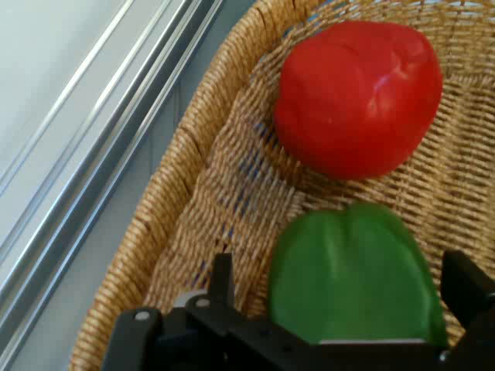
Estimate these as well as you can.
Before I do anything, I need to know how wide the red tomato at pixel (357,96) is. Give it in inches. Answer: 2.9
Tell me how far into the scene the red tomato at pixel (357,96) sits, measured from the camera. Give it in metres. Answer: 0.198
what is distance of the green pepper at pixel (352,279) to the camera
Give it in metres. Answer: 0.169
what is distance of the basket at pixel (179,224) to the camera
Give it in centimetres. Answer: 20.5
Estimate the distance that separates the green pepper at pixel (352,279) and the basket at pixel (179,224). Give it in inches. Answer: 3.1
